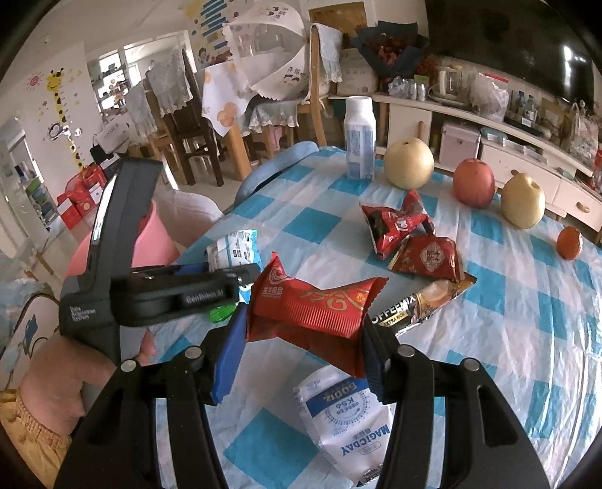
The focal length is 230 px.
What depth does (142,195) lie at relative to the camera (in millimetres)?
109

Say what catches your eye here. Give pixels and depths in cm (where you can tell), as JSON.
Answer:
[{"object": "coffee sachet", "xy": [425, 301], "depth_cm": 18.0}, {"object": "apple", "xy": [473, 182], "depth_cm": 24.9}, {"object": "small orange", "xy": [569, 243]}, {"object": "white bottle", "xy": [359, 139], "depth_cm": 30.9}, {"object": "low cabinet", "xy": [489, 143], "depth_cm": 81.2}, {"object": "red snack wrapper", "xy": [312, 312], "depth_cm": 9.8}]

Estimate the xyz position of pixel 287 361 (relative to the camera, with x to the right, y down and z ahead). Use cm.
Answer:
(-1.2, 9.1, 17.3)

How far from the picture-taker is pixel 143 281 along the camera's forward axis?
0.106 metres

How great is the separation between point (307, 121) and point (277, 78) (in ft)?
1.257

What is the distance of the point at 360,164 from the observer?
33.8 centimetres

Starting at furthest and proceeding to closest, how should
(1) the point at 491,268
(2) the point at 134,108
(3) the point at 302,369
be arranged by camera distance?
(2) the point at 134,108 → (1) the point at 491,268 → (3) the point at 302,369

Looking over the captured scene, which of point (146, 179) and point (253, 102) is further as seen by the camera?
point (253, 102)

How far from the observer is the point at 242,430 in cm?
13.2

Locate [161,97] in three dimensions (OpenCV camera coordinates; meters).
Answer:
(-0.846, -0.905, 0.969)

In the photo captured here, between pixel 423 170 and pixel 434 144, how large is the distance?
3.494 ft

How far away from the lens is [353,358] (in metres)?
0.095

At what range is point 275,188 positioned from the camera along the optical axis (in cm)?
37.3

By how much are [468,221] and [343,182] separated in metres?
0.203

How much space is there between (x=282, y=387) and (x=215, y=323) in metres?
0.092

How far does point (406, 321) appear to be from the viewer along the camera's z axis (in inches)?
6.87

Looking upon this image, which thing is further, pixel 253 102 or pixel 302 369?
pixel 253 102

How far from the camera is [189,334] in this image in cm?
19.9
